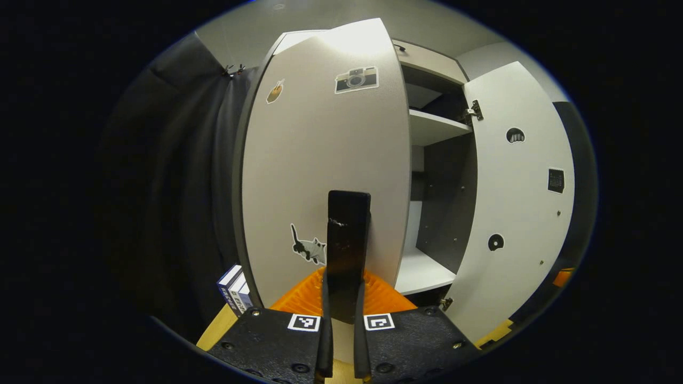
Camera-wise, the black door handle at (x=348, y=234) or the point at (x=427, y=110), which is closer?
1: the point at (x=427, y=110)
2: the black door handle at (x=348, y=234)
2
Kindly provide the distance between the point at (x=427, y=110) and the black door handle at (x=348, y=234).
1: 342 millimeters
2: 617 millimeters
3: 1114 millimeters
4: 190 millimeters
2
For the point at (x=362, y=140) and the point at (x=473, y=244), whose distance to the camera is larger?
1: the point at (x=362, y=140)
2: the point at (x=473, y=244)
2
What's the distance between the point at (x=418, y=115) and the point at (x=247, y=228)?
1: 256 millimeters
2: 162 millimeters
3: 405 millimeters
3
